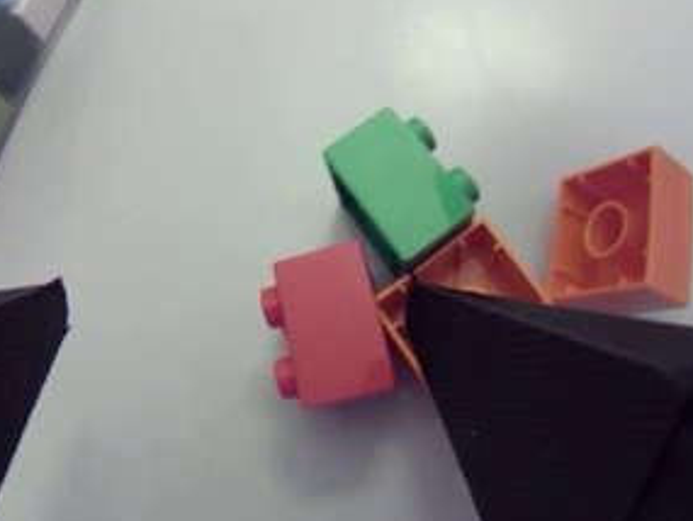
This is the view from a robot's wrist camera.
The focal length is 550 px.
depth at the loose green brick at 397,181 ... 4.6 in
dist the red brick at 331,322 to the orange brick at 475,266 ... 1.4 in
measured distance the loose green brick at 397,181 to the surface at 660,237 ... 2.3 in
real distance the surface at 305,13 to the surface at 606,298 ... 5.0 in
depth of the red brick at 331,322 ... 4.3 in
